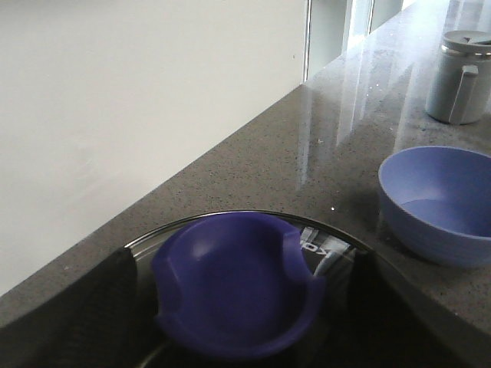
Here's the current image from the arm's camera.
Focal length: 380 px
Compared with the fingertips, the blue bowl at x=435, y=188 sits off to the side by 22.2 cm to the right.
The blue bowl at x=435, y=188 is at a depth of 43.7 cm.
